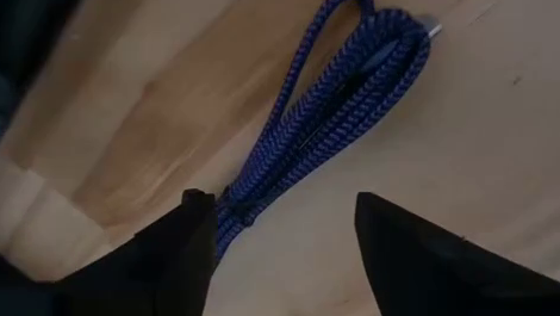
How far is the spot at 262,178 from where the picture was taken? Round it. 14 centimeters.
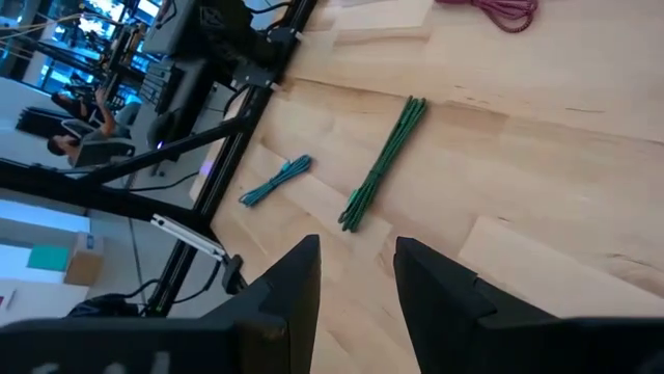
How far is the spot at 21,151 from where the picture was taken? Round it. 435 centimeters.
